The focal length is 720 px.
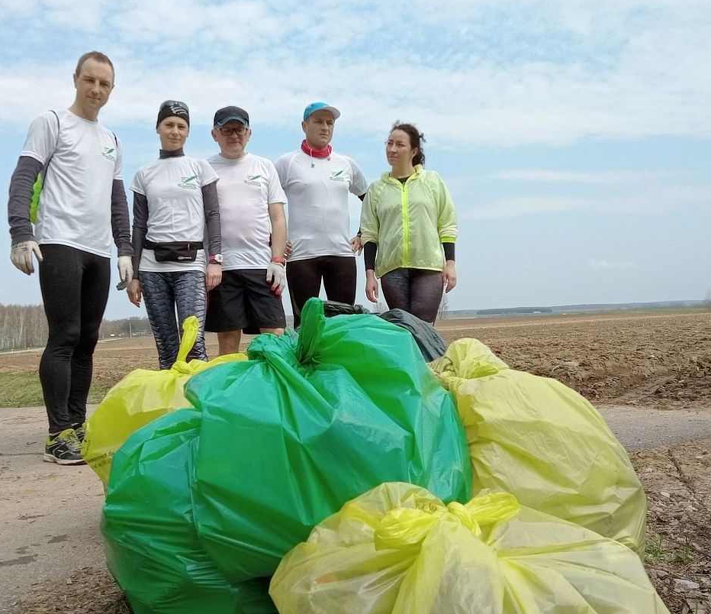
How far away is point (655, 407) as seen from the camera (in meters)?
5.29

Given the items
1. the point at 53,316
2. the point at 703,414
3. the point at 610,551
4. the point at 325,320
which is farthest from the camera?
the point at 703,414

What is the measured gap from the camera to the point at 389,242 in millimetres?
4026

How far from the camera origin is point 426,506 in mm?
1408

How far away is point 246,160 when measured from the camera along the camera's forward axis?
3931 mm

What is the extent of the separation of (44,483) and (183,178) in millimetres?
1601

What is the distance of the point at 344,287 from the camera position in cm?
403

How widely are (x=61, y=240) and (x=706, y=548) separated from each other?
2873 mm

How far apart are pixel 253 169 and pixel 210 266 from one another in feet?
1.97

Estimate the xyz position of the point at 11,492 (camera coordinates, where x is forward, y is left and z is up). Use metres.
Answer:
(3.16, 1.51, -0.81)

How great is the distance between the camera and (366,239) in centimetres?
421

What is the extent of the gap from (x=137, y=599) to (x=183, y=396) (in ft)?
2.35

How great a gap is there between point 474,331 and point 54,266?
28.4m

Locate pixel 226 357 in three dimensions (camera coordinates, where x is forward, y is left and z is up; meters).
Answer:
(2.47, 0.44, -0.17)

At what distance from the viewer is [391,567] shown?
128 centimetres

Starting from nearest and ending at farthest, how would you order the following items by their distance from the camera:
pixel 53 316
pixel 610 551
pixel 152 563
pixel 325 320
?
pixel 610 551 < pixel 152 563 < pixel 325 320 < pixel 53 316

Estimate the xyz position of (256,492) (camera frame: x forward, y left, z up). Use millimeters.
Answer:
(1491, 204, -383)

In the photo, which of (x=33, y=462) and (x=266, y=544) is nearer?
(x=266, y=544)

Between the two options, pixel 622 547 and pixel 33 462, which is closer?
pixel 622 547

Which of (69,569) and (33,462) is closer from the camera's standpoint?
(69,569)

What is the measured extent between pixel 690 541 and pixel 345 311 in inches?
51.8

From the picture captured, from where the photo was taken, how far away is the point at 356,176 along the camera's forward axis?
4245mm

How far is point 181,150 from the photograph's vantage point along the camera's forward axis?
12.4ft
